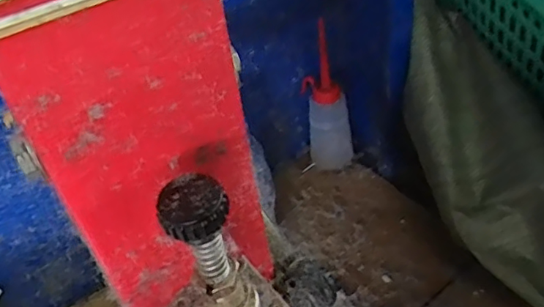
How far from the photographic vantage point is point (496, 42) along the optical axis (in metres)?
0.52

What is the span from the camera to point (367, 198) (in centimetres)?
62.2

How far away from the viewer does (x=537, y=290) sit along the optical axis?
0.45 meters

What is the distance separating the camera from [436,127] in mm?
508

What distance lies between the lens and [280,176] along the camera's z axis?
0.64 metres

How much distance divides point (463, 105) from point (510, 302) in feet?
0.63

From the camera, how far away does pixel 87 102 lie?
0.13m

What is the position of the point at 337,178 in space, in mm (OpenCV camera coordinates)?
(80, 30, 649)

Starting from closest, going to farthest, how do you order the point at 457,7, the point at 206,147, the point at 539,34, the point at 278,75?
the point at 206,147
the point at 539,34
the point at 457,7
the point at 278,75

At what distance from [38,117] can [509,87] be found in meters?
0.48

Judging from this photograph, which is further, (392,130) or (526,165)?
(392,130)

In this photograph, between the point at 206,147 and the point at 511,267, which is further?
the point at 511,267

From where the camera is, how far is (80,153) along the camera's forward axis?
13.7cm

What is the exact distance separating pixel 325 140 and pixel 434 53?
0.574ft

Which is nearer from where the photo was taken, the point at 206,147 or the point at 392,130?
the point at 206,147

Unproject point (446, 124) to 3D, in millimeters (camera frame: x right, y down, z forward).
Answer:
(167, -27, 511)

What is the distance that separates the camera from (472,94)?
1.755 feet

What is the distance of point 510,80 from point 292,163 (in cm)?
26.3

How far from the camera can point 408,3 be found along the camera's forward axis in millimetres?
501

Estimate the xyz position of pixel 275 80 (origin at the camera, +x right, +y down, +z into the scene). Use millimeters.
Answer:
(4, -82, 607)

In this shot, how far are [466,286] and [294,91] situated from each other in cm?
28.1

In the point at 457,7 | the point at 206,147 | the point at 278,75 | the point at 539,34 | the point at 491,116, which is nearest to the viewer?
the point at 206,147

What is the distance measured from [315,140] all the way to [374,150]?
0.238ft
